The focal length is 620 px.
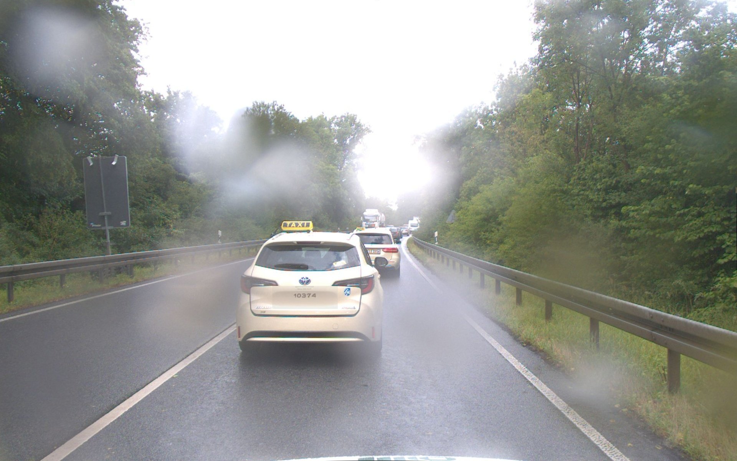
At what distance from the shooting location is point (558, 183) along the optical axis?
19.5 metres

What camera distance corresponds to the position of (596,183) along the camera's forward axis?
1782cm

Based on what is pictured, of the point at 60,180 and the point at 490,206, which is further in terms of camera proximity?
the point at 490,206

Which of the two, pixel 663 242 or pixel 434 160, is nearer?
pixel 663 242

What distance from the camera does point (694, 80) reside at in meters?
12.5

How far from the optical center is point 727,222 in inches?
428

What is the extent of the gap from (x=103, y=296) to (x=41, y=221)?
25.7ft

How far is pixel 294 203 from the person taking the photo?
71365mm

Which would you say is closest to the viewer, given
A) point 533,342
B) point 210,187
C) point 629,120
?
point 533,342

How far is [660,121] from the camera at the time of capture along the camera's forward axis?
45.0 ft

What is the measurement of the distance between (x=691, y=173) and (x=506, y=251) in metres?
11.7

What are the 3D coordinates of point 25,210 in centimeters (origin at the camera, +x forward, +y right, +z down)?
(1839, -1036, -45)

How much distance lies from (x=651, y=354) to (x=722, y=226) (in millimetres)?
4997

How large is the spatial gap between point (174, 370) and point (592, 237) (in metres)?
13.3

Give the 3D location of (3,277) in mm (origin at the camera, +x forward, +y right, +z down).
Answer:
(11553, -6922, 897)

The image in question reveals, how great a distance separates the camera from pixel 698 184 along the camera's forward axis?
11.6 metres

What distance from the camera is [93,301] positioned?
12552 mm

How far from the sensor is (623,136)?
17.2m

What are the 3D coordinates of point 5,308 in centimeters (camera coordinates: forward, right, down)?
(1090, -648, 137)

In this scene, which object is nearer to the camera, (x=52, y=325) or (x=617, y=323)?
(x=617, y=323)

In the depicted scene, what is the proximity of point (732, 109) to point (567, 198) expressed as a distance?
893 centimetres

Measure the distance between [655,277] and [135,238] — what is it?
56.9 ft

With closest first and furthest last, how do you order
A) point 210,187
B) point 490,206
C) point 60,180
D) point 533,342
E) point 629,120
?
point 533,342, point 629,120, point 60,180, point 490,206, point 210,187
